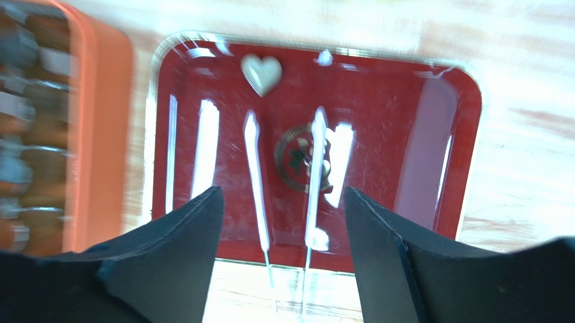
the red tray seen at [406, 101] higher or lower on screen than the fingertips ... higher
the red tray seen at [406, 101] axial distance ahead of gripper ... 96 mm
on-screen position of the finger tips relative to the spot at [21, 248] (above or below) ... above
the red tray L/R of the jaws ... right
